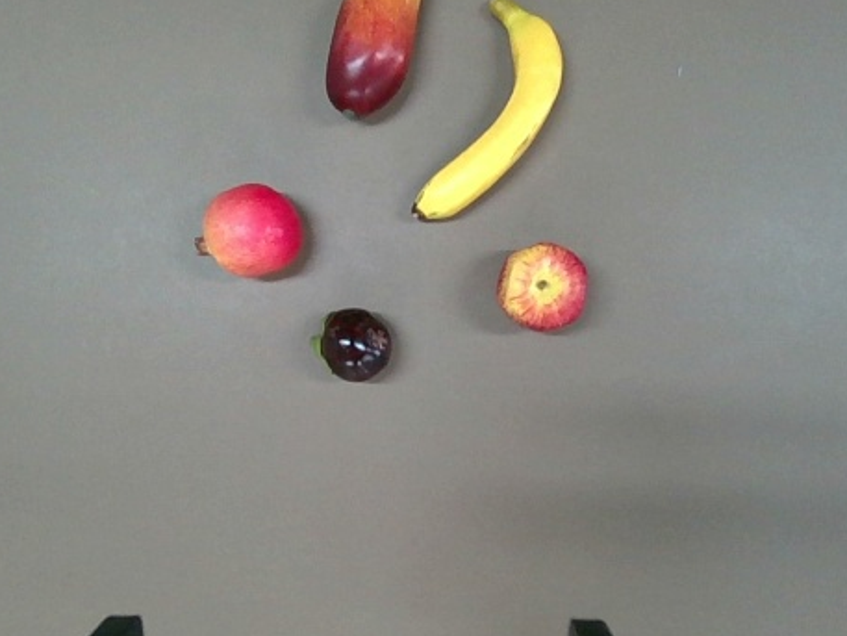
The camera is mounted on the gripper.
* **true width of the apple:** 70 millimeters
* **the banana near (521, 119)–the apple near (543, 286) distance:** 136 millimeters
